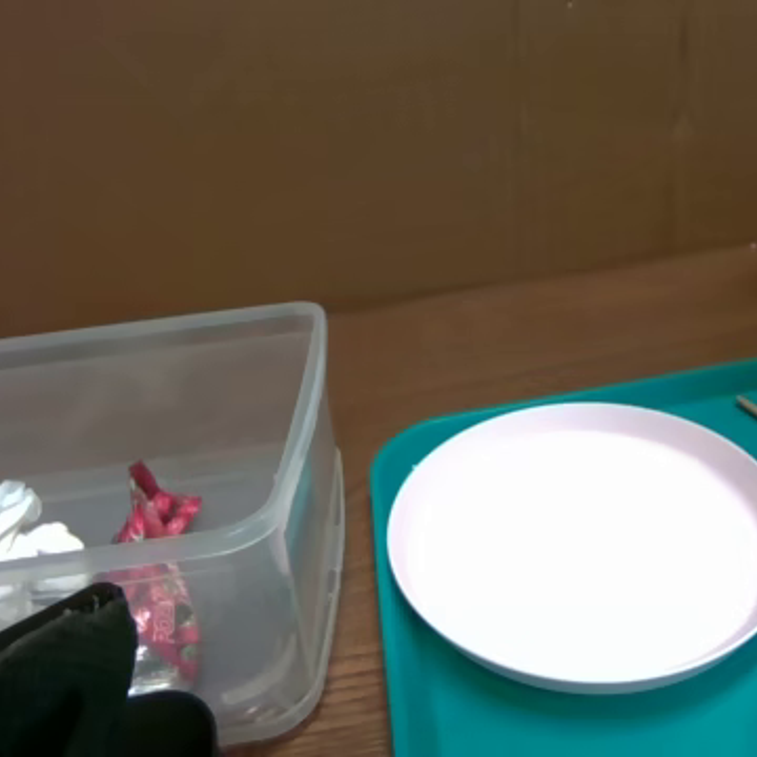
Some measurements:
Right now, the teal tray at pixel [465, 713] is 8 in from the gripper tips.
